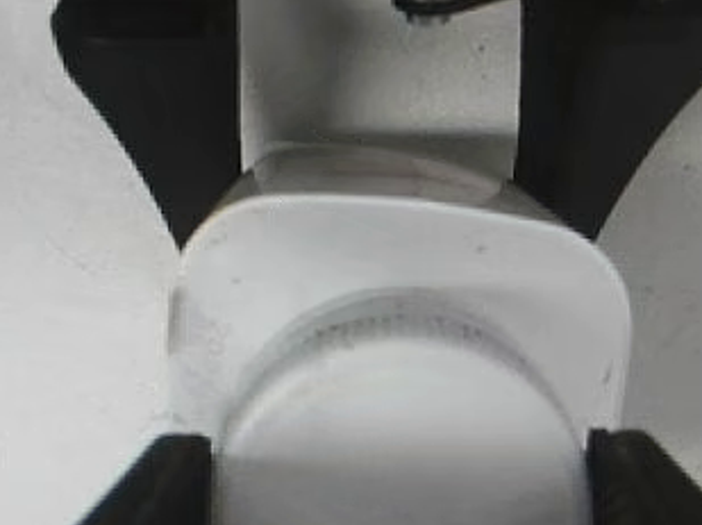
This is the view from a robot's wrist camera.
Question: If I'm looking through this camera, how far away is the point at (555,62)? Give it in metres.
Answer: about 0.163 metres

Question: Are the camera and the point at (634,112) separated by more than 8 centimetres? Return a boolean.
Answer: true

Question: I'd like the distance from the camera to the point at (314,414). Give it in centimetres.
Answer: about 9.9 centimetres

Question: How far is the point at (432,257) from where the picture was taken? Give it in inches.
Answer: about 4.7 inches

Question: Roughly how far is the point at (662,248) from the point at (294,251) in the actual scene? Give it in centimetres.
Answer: about 12.3 centimetres

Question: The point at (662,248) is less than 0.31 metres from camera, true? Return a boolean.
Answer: true

